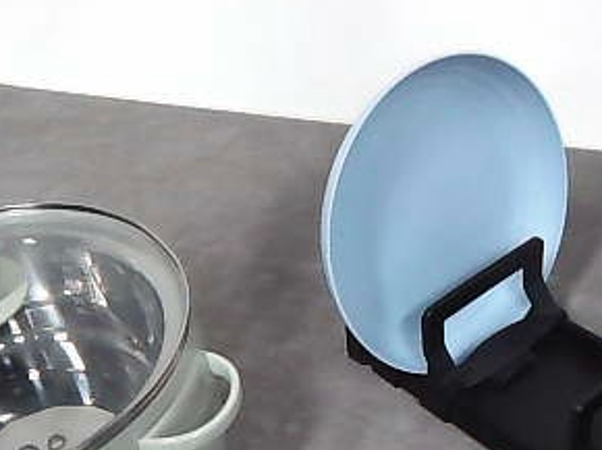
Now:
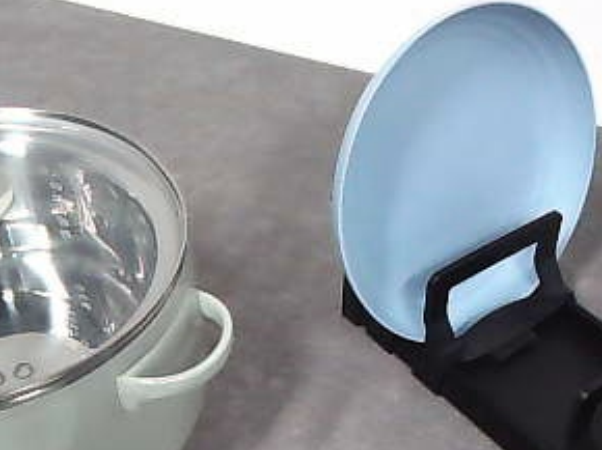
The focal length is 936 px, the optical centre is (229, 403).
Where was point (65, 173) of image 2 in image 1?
[73, 257]
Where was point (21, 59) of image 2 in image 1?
[27, 151]
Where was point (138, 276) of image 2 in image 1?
[149, 342]
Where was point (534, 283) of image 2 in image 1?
[526, 305]
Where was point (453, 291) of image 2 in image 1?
[448, 322]
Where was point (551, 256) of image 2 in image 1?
[538, 278]
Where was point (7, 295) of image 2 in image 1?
[33, 374]
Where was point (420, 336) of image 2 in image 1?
[422, 369]
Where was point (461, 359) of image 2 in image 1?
[464, 386]
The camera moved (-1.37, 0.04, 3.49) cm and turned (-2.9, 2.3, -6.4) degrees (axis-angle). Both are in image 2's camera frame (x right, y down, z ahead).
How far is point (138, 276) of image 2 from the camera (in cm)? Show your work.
Same point in image 1: (149, 342)
Lens distortion: small
With the camera's turn undone = (149, 342) rotated by (2.9, -2.3, 6.4) degrees = (121, 283)
Parallax in x = 121 - 138 = -17 px
Pixels from centre = 121 - 229 = -108 px
Depth = (focal length * move right - pixels from centre * move ahead) / parallax = (936 * (-1.37) - (-108) * 3.49) / (-17) = (-1282.32 - (-376.92)) / (-17) = -905.4 / (-17) = 53.3 cm
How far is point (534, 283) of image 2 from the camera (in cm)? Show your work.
Same point in image 1: (526, 305)
Lens distortion: small
With the camera's turn undone = (526, 305) rotated by (2.9, -2.3, 6.4) degrees = (498, 290)
Parallax in x = 498 - 534 = -36 px
Pixels from centre = 498 - 229 = 269 px
Depth = (focal length * move right - pixels from centre * move ahead) / parallax = (936 * (-1.37) - 269 * 3.49) / (-36) = (-1282.32 - 938.81) / (-36) = -2221.13 / (-36) = 61.7 cm
